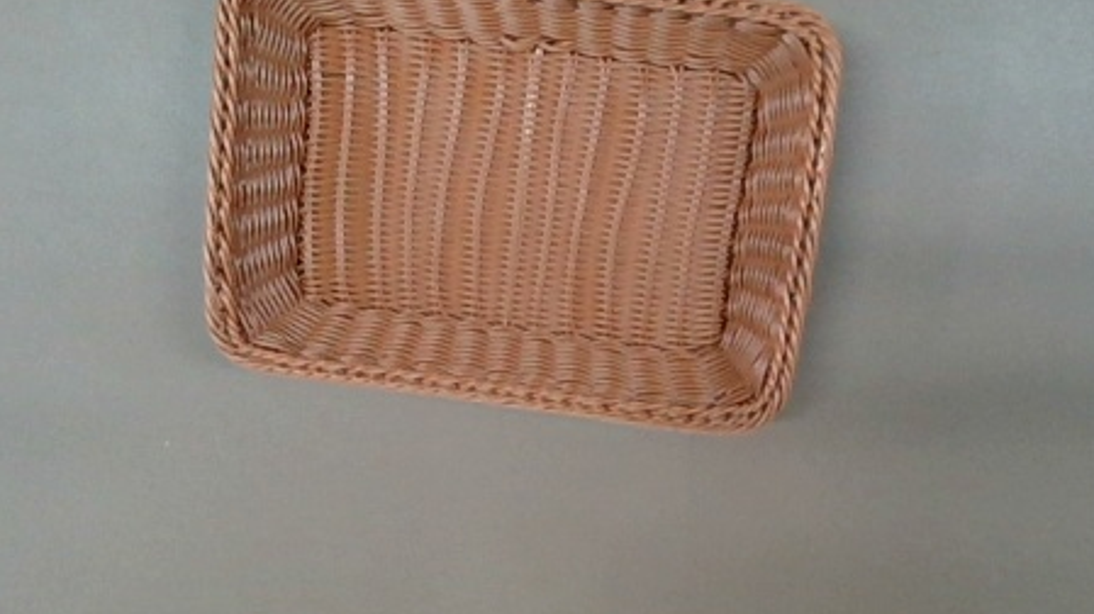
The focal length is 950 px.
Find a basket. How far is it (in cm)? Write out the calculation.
Location: (512, 183)
Edges: (212, 141), (817, 226)
Span in pixels = sqrt((817 - 212)^2 + (226 - 141)^2) = 611 px
Real span: about 34.5 cm
Distance = focal length * real span / span in pixels = 950 * 34.5 / 611 = 53.6 cm
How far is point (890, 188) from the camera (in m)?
0.59
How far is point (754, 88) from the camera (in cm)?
57.4
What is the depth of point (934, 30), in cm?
57.1
